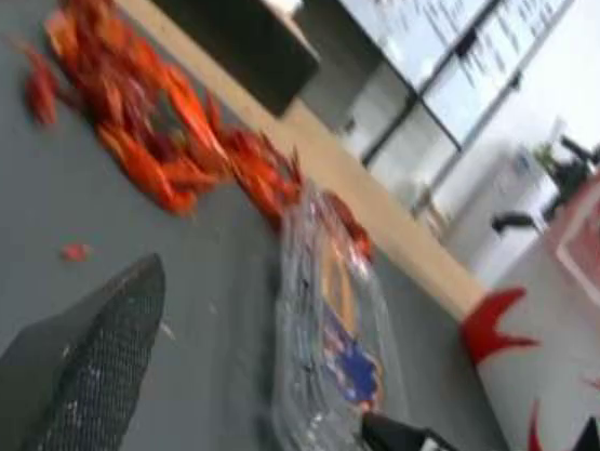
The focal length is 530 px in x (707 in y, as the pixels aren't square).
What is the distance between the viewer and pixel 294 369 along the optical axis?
0.324 m

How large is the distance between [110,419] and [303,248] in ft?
1.026

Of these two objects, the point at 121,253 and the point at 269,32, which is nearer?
the point at 121,253

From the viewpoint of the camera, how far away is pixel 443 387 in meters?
0.531

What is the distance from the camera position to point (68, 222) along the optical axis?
28.0 cm

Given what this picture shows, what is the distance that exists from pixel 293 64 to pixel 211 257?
344 millimetres

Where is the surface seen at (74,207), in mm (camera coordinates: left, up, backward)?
(120, 8, -289)

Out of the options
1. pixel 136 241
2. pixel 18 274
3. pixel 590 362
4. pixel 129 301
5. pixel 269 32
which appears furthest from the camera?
pixel 269 32

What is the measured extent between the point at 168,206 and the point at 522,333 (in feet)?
1.354

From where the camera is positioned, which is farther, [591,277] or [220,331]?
[591,277]

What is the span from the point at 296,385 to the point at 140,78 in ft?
0.658

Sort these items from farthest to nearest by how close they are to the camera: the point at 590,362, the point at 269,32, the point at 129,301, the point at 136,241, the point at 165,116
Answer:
1. the point at 269,32
2. the point at 590,362
3. the point at 165,116
4. the point at 136,241
5. the point at 129,301

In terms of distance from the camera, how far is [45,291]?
24.2cm

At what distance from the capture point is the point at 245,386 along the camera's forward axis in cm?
30.4

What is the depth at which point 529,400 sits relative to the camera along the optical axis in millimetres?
535

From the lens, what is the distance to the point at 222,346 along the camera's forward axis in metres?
0.311

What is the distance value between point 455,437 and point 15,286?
1.246 feet

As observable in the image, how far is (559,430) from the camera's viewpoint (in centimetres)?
49.7

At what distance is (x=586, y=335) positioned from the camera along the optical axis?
1.663 feet

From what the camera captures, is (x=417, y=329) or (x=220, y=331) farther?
(x=417, y=329)

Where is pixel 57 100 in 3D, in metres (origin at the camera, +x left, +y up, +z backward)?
(0.150, 0.059, -0.335)

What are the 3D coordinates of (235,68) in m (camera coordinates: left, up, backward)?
(0.078, 0.143, -0.642)
